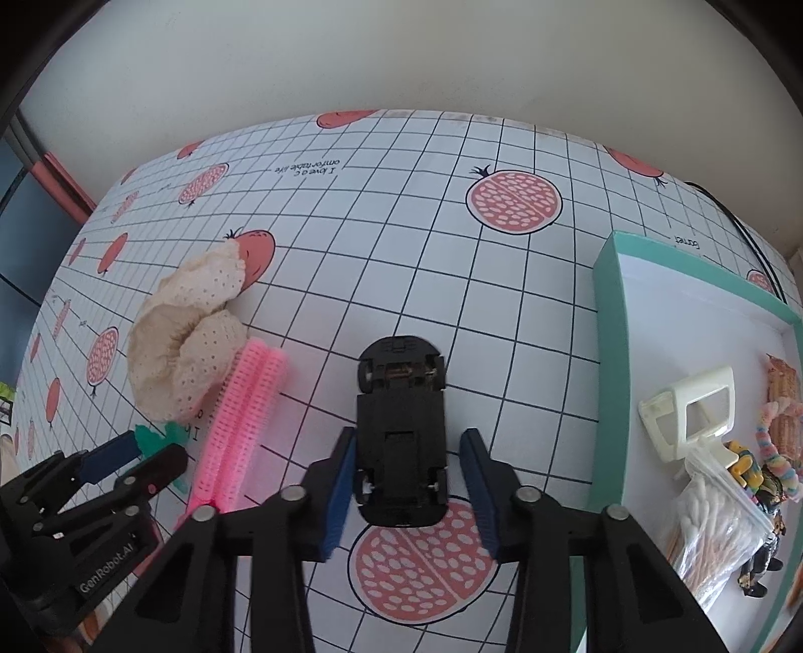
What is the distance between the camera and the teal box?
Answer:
11.9 cm.
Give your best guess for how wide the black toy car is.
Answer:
It measures about 3.4 cm.
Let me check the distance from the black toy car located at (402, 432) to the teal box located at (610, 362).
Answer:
About 9.8 cm, straight-line.
